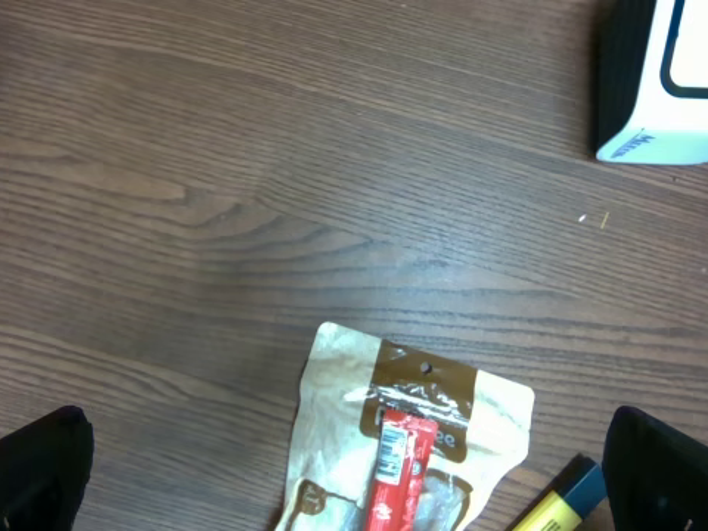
Where along the depth axis is the spot at 338,47, counting from the camera?
1: 19 cm
2: 34 cm
3: 59 cm
2

How far into the scene is the spot at 276,341, counting from the camera?
1: 99 cm
2: 32 cm
3: 57 cm
2

From this vantage point, how far off is the spot at 537,267?
1: 9 cm
2: 34 cm
3: 66 cm
4: 17 cm
2

What's the range from the camera to the spot at 505,211?
1: 116 cm
2: 63 cm
3: 34 cm
4: 18 cm
3

From this vantage point, how far off is the spot at 223,453?
1: 54 cm
2: 32 cm
2

